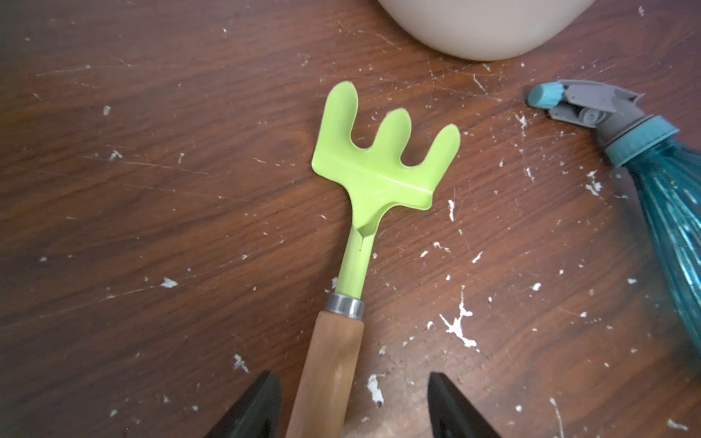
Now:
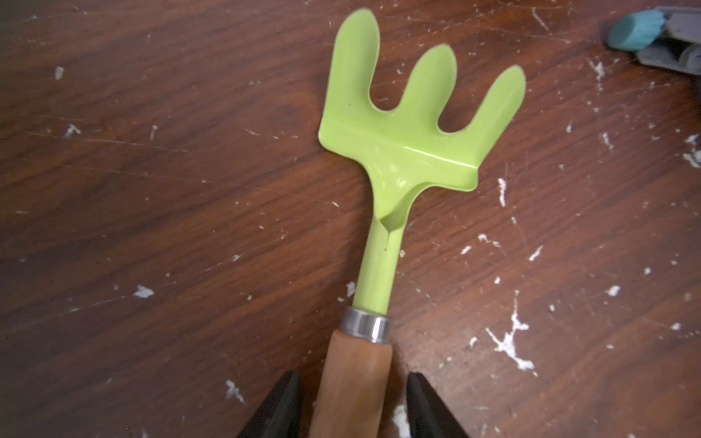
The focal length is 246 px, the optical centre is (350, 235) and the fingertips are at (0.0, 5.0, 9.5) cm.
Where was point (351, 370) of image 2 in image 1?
[332, 337]
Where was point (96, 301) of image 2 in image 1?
[129, 290]
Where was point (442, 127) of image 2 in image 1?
[404, 162]
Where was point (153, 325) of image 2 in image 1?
[176, 310]
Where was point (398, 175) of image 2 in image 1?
[372, 195]
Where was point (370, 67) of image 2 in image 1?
[351, 119]
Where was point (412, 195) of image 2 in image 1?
[382, 211]
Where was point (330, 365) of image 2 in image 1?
[316, 335]
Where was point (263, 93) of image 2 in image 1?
[268, 130]
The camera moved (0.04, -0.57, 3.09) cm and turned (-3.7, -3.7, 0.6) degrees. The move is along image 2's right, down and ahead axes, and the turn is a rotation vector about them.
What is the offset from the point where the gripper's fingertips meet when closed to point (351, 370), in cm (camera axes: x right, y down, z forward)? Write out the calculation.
In image 1: (332, 337)
Lens distortion: small
Corrected for the turn = (332, 337) rotated by (3.7, 3.7, -0.6) degrees = (349, 319)
Parallax in y = 319 - 370 = -51 px
Pixels from centre = 319 - 235 = 84 px
Depth = (focal length × move down - pixels from centre × move ahead) / parallax = (246 × (-0.57) - 84 × 3.09) / (-51) = (-140.22 - 259.56) / (-51) = -399.78 / (-51) = 7.8 cm
Right of the camera ≈ 0.0 cm
Down from the camera ≈ 4.0 cm
Offset = (right, down, depth) - fingertips = (0.0, 4.0, 7.8) - (0.0, 5.0, 9.5) = (0.0, -1.0, -1.7) cm
Between the fingers? maybe
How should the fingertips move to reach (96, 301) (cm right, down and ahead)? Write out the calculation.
In image 1: (129, 290)
Lens distortion: small
Corrected for the turn = (129, 290) rotated by (3.7, 3.7, -0.6) degrees = (159, 273)
Parallax in x = 159 - 96 = 63 px
Pixels from centre = 159 - 350 = -191 px
Depth = (focal length × move right - pixels from centre × move ahead) / parallax = (246 × 0.04 - (-191) × 3.09) / 63 = (9.84 - (-590.19)) / 63 = 600.03 / 63 = 9.5 cm
Right of the camera ≈ -9.9 cm
Down from the camera ≈ 2.4 cm
Offset = (right, down, depth) - fingertips = (-9.9, 2.4, 9.5) - (0.0, 5.0, 9.5) = (-9.9, -2.6, 0.0) cm
Between the fingers? no
